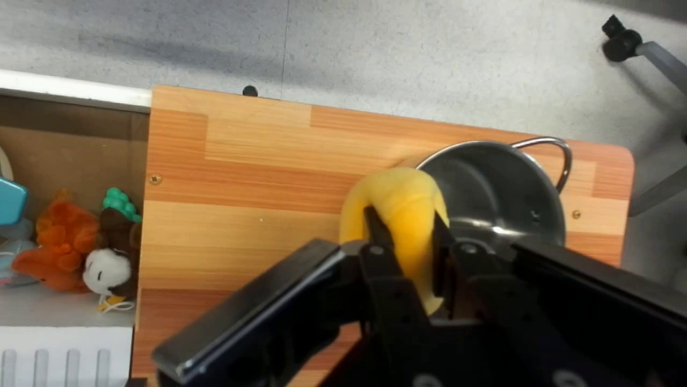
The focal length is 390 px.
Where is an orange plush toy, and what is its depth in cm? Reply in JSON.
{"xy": [67, 227], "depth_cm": 29.8}
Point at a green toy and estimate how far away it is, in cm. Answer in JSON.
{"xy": [115, 200], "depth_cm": 33.3}
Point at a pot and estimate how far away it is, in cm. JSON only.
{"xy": [504, 207], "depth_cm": 28.4}
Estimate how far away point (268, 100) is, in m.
0.274
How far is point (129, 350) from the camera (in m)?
0.276
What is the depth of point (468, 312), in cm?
10.6
